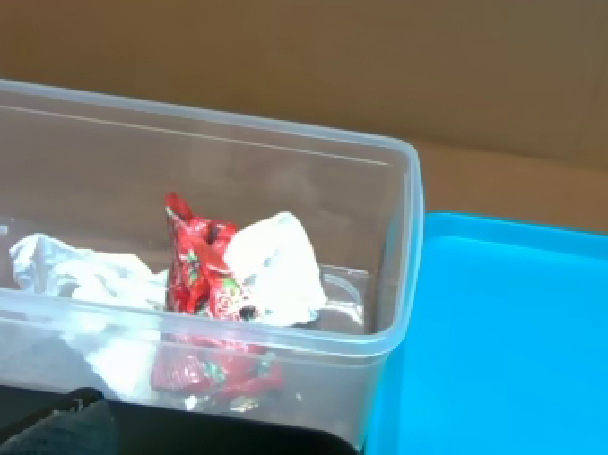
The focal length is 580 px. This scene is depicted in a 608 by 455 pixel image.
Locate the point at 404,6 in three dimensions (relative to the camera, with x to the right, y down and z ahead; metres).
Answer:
(0.096, -0.211, 0.543)

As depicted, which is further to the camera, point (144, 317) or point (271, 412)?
point (271, 412)

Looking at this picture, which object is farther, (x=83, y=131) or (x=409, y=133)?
(x=409, y=133)

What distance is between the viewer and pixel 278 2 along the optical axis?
0.57m

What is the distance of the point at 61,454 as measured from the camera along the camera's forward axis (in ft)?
0.29

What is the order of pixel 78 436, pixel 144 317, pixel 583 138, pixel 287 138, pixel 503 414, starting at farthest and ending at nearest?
pixel 583 138 > pixel 287 138 > pixel 503 414 > pixel 144 317 > pixel 78 436

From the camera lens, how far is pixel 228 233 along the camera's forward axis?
0.35 meters

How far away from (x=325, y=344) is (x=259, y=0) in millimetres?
456

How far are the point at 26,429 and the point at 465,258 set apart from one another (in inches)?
14.63

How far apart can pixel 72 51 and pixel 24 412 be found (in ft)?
1.66

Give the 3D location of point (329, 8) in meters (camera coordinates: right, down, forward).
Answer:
(0.026, -0.213, 0.562)

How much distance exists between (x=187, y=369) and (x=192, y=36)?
46.4 cm

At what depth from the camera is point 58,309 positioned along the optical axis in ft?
0.73

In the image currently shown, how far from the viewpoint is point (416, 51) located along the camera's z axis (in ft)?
1.84

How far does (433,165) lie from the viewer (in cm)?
55.3

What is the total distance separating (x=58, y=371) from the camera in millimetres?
242

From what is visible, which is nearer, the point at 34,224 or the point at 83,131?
the point at 83,131

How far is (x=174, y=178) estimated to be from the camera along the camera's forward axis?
390mm

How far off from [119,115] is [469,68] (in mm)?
342

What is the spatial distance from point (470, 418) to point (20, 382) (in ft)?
0.68

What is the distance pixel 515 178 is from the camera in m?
0.54

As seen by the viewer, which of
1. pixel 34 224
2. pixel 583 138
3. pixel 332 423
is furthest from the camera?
pixel 583 138

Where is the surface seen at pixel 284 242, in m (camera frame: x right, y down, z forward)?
(-0.010, 0.009, 0.348)
